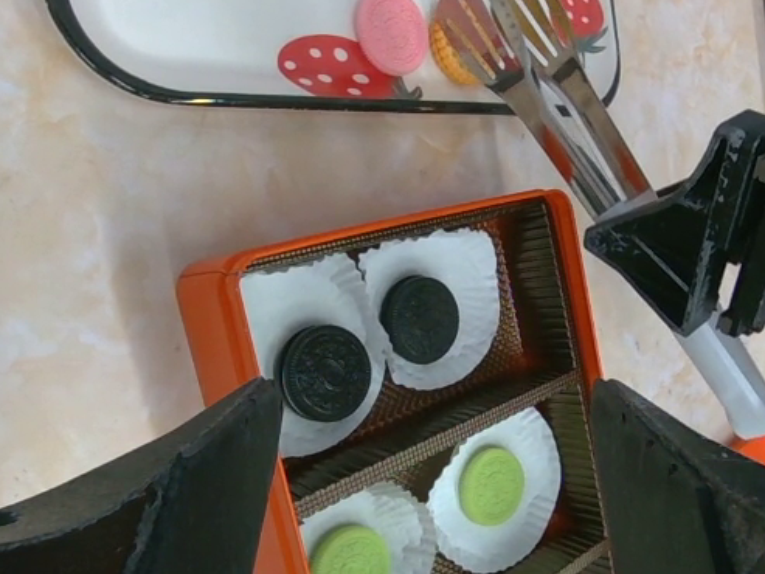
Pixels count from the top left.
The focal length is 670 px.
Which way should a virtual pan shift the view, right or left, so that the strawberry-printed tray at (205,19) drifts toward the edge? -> Right
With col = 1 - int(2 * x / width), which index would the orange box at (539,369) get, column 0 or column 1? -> Column 0
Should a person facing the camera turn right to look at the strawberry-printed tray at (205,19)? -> Yes
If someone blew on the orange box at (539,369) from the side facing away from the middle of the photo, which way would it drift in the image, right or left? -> Left
